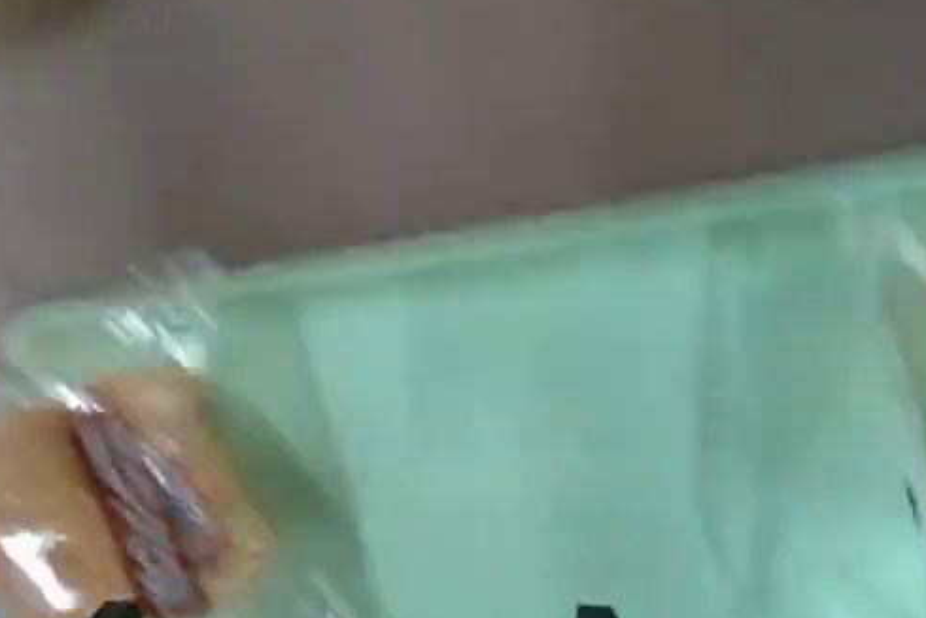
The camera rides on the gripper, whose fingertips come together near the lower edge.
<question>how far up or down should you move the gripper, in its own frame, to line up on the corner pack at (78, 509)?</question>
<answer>up: 0.007 m</answer>
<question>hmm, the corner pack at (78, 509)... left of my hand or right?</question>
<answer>left</answer>
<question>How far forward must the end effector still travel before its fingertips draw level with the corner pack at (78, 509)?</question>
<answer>around 0.049 m</answer>
